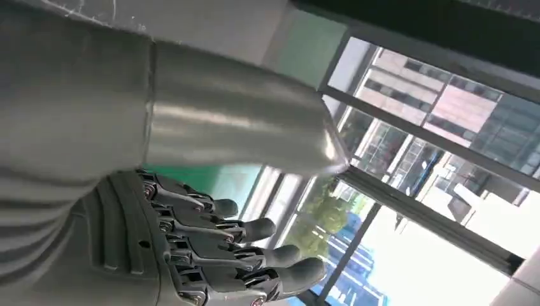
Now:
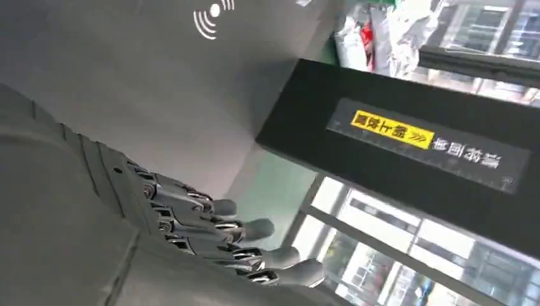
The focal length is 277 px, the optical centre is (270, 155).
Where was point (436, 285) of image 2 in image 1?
[442, 156]
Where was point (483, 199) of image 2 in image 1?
[517, 36]
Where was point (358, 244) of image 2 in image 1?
[372, 122]
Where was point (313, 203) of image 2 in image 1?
[330, 82]
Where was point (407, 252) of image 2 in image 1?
[420, 125]
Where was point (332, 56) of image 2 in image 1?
out of view
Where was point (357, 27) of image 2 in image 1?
out of view
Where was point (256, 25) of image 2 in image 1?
out of view
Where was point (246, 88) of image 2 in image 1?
out of view
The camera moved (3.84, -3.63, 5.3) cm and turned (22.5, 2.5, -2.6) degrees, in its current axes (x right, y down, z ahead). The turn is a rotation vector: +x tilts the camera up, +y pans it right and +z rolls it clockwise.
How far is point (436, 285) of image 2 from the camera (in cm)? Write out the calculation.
In image 1: (442, 156)
Lens distortion: small
Corrected for the turn = (442, 156) rotated by (-22.5, -2.5, 2.6) degrees = (437, 278)
Disparity in y = 278 − 285 = -7 px, too small to triangulate
Estimated depth ≈ 221.5 cm
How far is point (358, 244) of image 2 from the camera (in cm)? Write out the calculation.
In image 1: (372, 122)
Lens distortion: small
Corrected for the turn = (372, 122) rotated by (-22.5, -2.5, 2.6) degrees = (360, 237)
Disparity in y = 237 − 244 = -7 px, too small to triangulate
Estimated depth ≈ 254.2 cm
